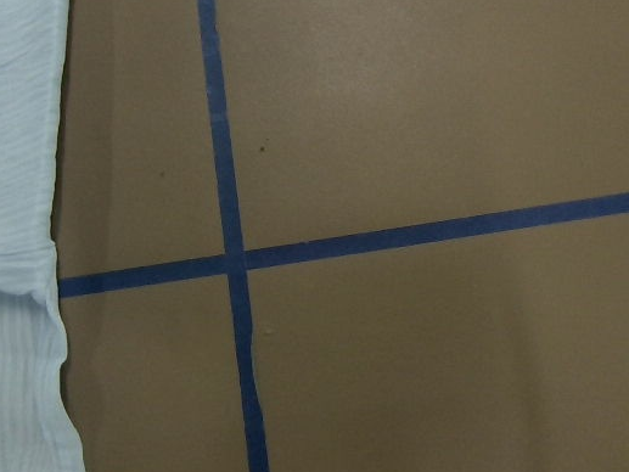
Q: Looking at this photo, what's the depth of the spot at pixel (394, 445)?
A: approx. 27.1 cm
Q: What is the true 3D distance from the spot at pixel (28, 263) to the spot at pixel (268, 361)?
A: approx. 12.7 cm
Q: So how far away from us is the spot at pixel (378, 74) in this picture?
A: approx. 29.9 cm
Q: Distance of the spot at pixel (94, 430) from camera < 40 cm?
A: yep
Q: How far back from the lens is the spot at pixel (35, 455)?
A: approx. 27.5 cm
